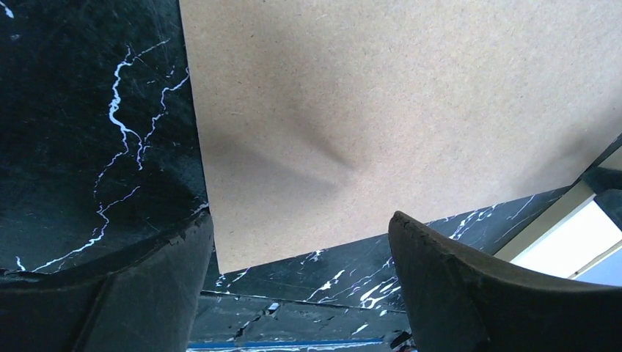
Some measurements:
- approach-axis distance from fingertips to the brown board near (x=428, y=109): 4 cm
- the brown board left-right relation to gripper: Right
